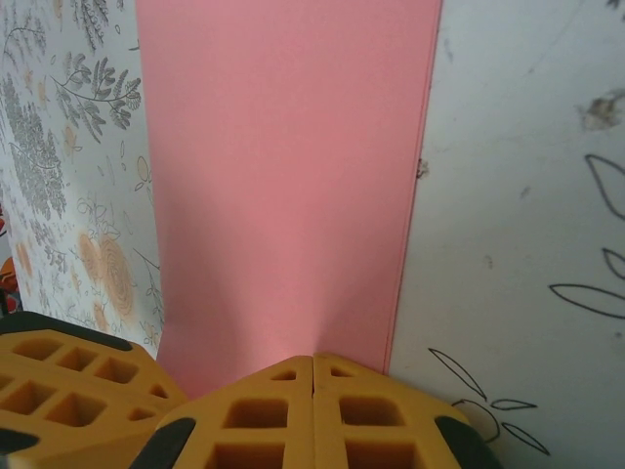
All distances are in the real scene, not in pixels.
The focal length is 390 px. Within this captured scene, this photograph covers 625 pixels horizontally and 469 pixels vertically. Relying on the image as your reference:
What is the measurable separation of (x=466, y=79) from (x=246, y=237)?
5.9cm

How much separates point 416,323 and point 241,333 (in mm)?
56

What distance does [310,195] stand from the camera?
0.241 ft

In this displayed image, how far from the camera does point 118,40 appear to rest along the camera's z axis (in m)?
0.112

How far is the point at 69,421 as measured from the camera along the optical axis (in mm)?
90

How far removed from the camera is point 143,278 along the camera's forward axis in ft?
0.480

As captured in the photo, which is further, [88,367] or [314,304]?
[88,367]

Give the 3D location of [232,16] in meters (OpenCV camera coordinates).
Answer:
(-0.016, -0.044, 0.077)

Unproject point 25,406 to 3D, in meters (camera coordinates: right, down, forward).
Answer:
(-0.067, 0.040, 0.089)

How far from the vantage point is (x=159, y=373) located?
0.361 ft

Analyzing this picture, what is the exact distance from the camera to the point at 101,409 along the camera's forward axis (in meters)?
0.092

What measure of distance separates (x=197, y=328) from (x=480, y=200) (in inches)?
3.89

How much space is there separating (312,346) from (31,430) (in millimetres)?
62

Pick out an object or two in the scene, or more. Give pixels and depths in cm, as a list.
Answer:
- paper (283,176): 7.8 cm

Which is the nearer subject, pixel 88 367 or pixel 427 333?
pixel 427 333

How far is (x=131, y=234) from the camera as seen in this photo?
0.142 m

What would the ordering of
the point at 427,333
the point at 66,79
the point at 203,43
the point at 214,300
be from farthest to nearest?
the point at 66,79 → the point at 214,300 → the point at 203,43 → the point at 427,333

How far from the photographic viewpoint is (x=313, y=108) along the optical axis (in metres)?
0.068
